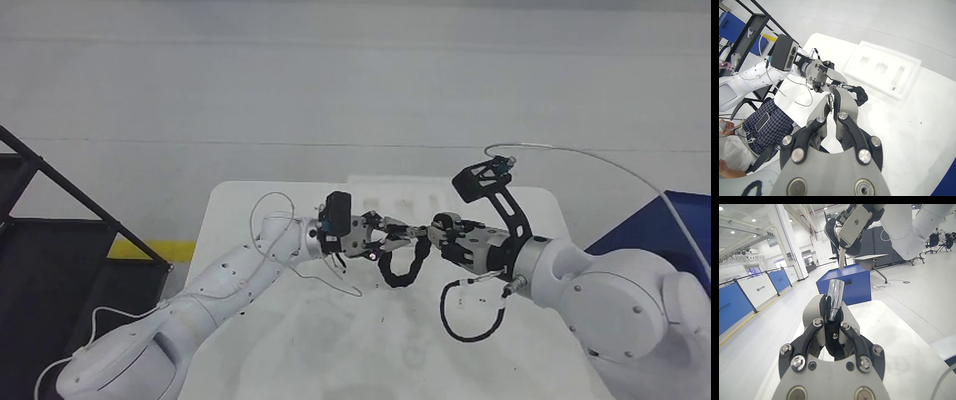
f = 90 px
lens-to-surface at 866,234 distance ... 3.39 metres
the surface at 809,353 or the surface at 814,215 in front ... the surface at 809,353
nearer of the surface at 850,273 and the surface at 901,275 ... the surface at 850,273
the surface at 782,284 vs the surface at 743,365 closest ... the surface at 743,365
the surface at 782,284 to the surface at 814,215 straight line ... 5.42 metres
